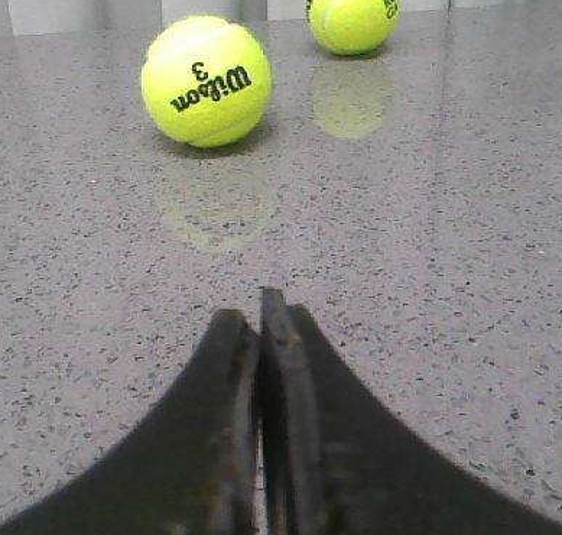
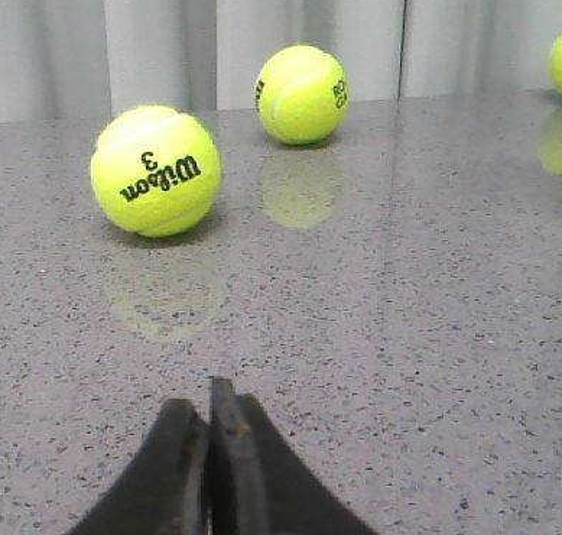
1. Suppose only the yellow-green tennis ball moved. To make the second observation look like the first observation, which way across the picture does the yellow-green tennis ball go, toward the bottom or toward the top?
Toward the top
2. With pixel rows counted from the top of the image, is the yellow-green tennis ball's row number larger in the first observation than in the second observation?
No
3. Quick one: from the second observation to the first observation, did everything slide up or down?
Up
